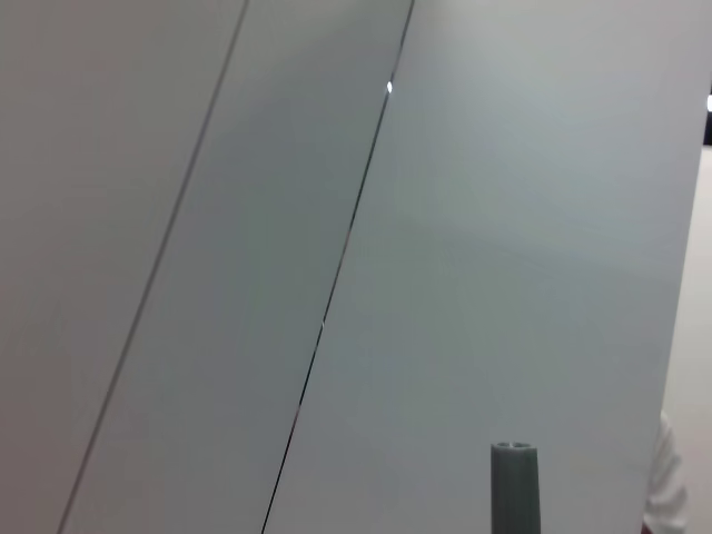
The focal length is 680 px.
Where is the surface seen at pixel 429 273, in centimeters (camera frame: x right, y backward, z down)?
(10.1, -83.4, 0.4)

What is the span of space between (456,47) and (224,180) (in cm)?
50.1

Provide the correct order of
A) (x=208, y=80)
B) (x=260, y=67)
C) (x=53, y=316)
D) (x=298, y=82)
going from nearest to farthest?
(x=53, y=316), (x=208, y=80), (x=260, y=67), (x=298, y=82)

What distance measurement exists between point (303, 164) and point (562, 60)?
0.397 meters

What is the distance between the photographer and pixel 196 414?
1.887 ft

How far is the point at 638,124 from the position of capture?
2.693 feet

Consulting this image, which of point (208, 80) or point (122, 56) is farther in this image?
point (208, 80)

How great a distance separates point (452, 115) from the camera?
889 mm

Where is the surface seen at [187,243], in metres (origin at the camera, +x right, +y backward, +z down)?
(-0.120, -0.506, -0.020)

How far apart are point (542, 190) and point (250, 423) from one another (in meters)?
0.441

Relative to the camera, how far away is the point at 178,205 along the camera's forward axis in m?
0.487

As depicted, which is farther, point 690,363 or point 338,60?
point 690,363

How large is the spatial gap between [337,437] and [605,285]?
1.173 feet

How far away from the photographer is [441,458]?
30.45 inches

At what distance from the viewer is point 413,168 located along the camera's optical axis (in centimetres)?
88.1

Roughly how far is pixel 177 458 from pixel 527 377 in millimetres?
405

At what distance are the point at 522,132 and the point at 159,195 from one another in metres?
0.539

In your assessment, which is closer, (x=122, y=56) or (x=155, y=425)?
(x=122, y=56)

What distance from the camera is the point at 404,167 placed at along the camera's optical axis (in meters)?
0.884

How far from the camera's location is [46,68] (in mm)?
351

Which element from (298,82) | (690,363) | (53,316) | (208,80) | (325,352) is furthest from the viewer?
(690,363)

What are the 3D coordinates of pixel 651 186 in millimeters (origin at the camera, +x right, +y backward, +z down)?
(353, -795, -97)

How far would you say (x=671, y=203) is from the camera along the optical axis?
78.4 cm
